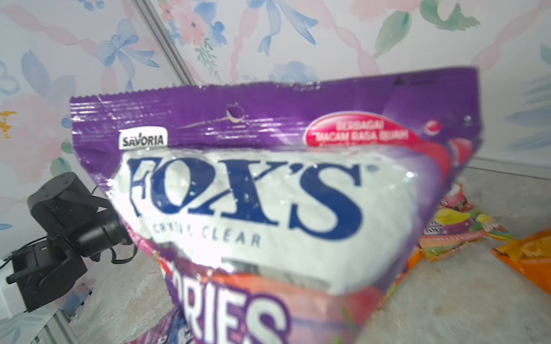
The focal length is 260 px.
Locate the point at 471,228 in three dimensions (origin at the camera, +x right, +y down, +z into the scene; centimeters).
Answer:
(31.1, 8.5, 46.2)

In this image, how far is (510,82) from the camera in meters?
0.483

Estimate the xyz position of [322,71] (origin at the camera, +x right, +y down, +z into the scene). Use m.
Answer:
(0.105, -0.223, 0.623)

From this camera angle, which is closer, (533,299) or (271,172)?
(271,172)

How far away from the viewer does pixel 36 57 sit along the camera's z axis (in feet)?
1.689

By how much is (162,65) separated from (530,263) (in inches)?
36.71

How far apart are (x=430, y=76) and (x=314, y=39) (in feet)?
1.861

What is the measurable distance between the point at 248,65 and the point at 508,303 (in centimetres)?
68.5

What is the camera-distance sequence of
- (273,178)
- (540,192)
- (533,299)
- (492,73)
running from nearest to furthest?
(273,178), (533,299), (492,73), (540,192)

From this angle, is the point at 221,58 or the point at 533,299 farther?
the point at 221,58

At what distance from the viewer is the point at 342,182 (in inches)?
2.38

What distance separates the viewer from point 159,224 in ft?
0.202

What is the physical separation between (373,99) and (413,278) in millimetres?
503

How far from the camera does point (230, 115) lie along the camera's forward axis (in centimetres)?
7.2

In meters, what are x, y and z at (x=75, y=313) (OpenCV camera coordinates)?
(-0.559, 0.370, 0.655)

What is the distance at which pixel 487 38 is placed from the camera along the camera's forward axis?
1.478ft

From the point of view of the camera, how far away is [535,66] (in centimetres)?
45.3

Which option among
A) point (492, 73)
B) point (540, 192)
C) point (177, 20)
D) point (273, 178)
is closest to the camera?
point (273, 178)

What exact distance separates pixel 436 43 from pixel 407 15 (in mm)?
69

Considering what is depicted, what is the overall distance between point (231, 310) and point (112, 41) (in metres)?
0.824

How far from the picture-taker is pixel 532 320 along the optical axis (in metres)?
0.414

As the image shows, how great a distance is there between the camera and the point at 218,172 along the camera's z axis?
65mm
